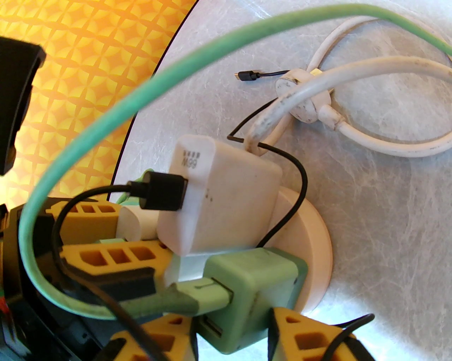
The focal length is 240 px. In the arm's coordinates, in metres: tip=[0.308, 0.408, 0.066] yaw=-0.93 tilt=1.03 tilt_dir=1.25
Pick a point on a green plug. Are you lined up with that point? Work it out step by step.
Green plug: pixel (254, 279)
Spot straight below the gripper: (232, 309)
Offset right in the image ≈ 0.018 m
Offset up in the image ≈ 0.014 m
Image right, in the arm's axes = (cos(yaw), sin(yaw)) = (cos(-0.93), sin(-0.93)) = (0.598, -0.802)
Image up, in the arm's axes = (-sin(yaw), cos(yaw)) = (0.802, 0.598)
Move = offset right × image right + offset up × image up = 0.018 × (0.598, -0.802) + 0.014 × (0.802, 0.598) = (0.022, -0.006) m
Goal = tip + move = (0.308, 0.408) + (0.022, -0.006) = (0.330, 0.402) m
Distance to move = √(0.022² + (-0.006)²) = 0.023 m
Lined up (within 0.02 m)? 0.023 ≥ 0.02, so no
